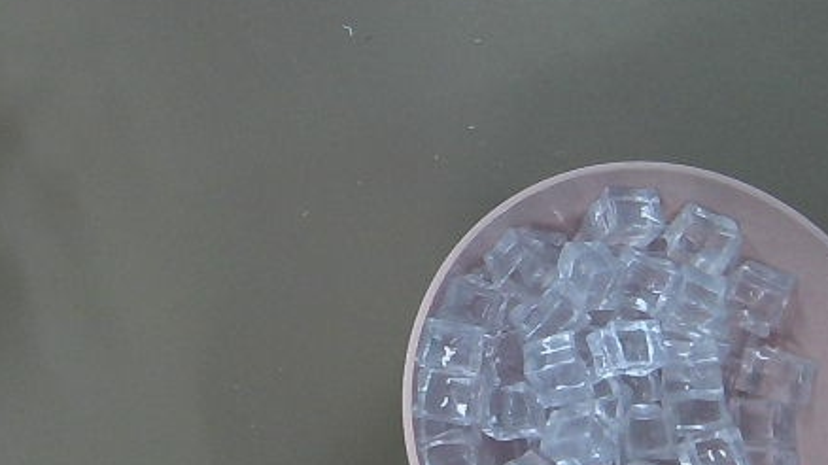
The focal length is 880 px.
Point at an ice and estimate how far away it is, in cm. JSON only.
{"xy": [702, 235], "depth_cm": 37.0}
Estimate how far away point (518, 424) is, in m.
0.366
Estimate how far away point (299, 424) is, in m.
0.430
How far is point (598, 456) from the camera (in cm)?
36.8
